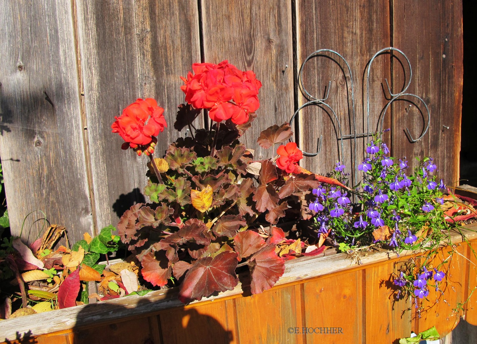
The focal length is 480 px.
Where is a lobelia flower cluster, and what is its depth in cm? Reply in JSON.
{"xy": [386, 211], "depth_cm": 80.4}
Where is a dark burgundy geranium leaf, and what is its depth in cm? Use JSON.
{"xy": [209, 277], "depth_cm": 67.1}
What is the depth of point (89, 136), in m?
0.851
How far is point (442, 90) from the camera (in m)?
1.031
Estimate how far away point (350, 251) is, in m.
0.787
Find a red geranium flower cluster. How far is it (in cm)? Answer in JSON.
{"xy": [223, 91], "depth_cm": 67.5}
